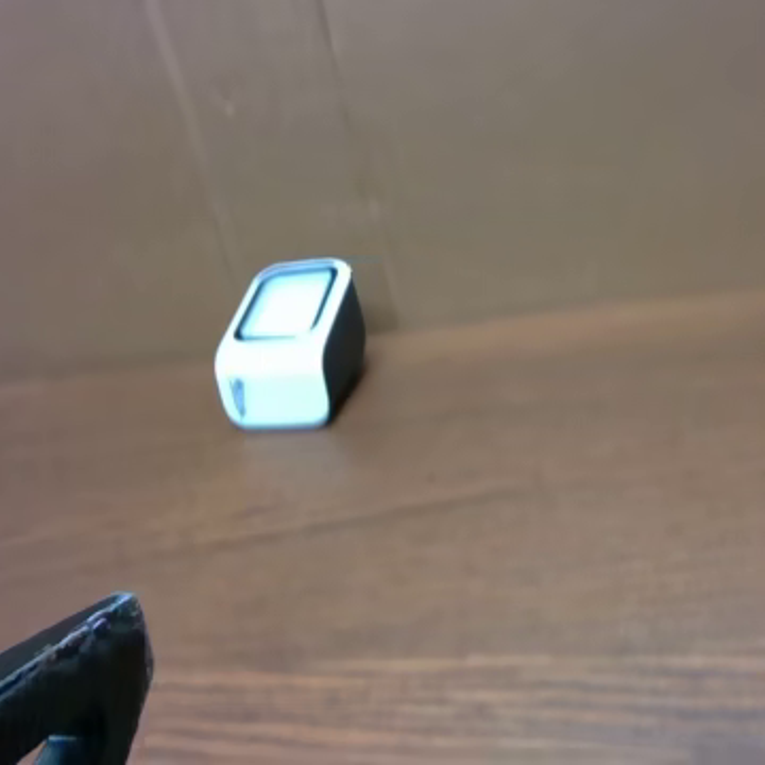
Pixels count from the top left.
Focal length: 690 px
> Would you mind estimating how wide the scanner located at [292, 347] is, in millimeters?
111 mm
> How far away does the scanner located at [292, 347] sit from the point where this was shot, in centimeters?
49.8 cm
